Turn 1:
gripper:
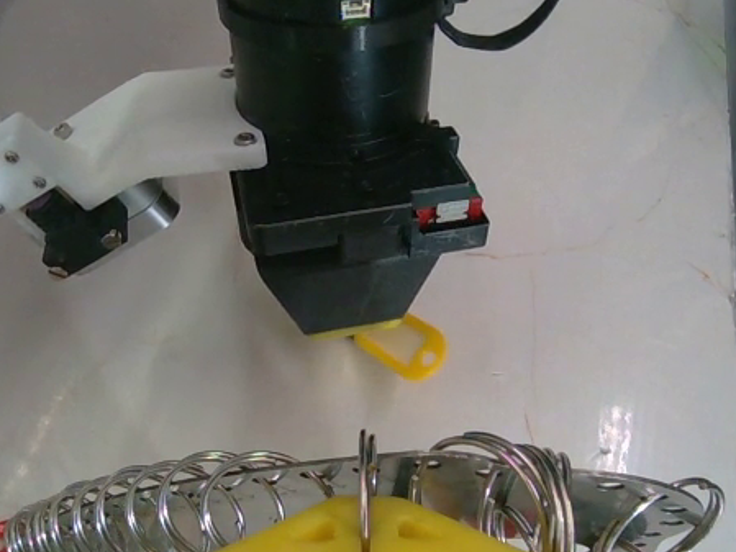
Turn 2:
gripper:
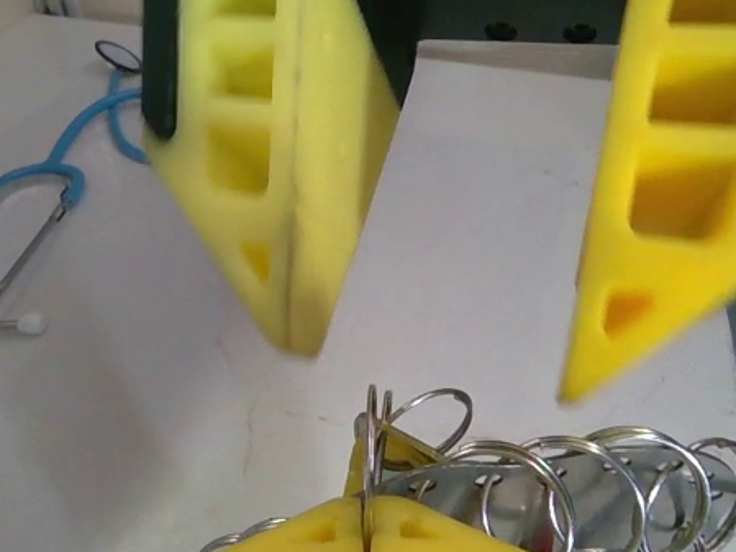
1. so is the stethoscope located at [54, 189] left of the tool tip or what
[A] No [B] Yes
B
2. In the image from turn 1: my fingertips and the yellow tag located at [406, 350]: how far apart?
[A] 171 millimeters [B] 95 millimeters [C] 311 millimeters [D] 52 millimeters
A
